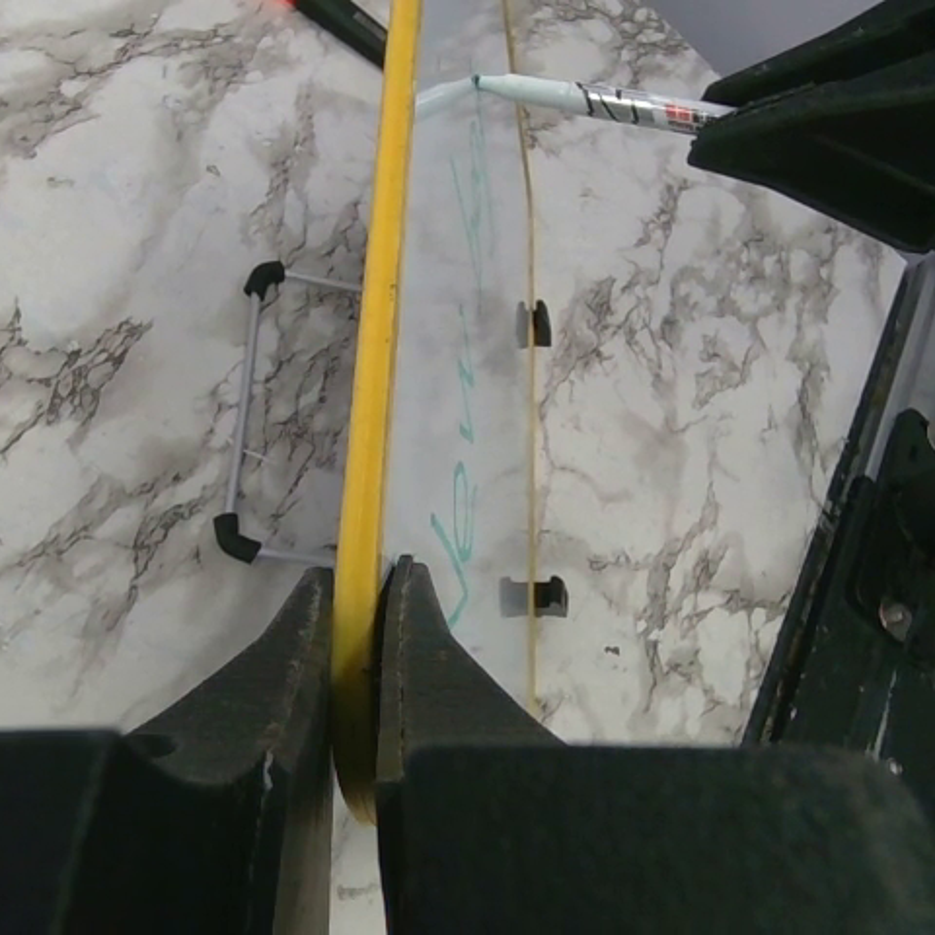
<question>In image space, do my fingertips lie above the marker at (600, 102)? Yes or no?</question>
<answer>No.</answer>
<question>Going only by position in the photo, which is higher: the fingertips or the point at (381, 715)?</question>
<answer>In the photo, the fingertips appear higher than the point at (381, 715).</answer>
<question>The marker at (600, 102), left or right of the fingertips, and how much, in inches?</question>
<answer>Approximately 2.8in to the right.</answer>
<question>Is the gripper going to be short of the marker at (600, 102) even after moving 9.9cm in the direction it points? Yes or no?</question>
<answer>yes</answer>
